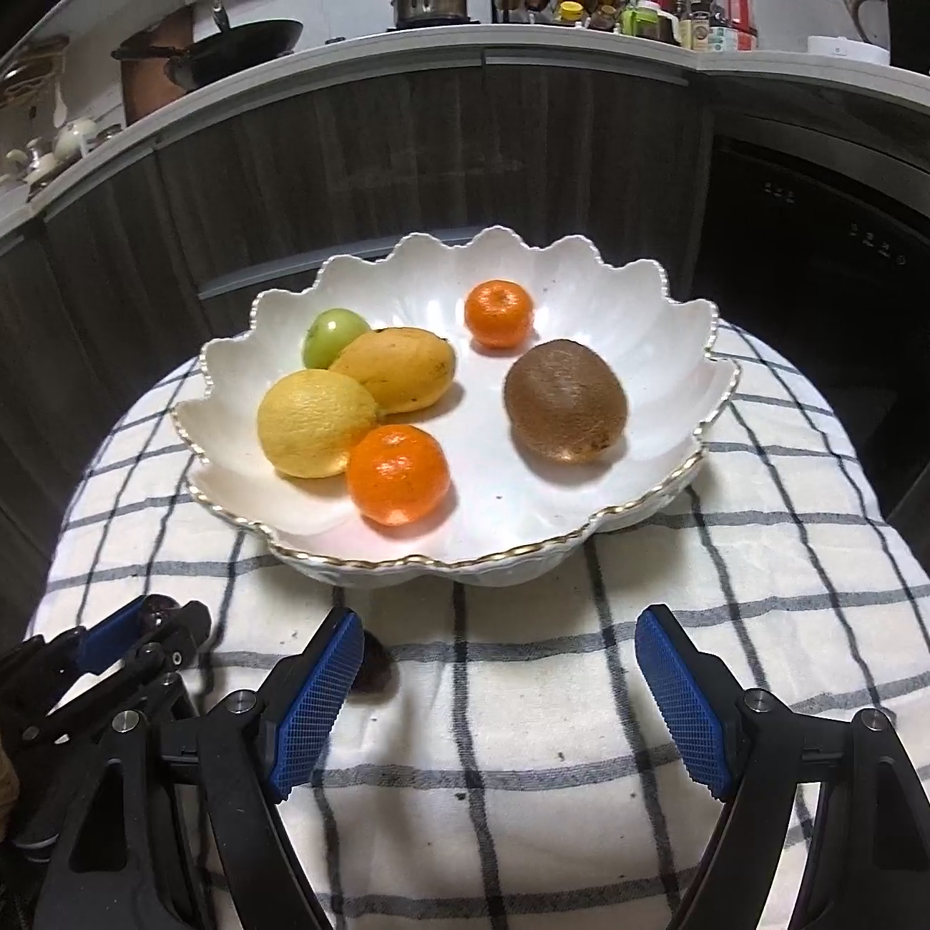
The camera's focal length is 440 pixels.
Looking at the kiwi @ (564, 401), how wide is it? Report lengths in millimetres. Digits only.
54
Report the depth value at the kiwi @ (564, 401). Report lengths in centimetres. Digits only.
18.9
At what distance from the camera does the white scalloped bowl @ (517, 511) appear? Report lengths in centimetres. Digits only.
20.4
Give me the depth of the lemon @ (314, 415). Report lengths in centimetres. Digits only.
18.8
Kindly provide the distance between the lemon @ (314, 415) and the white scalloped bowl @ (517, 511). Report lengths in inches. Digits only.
4.1
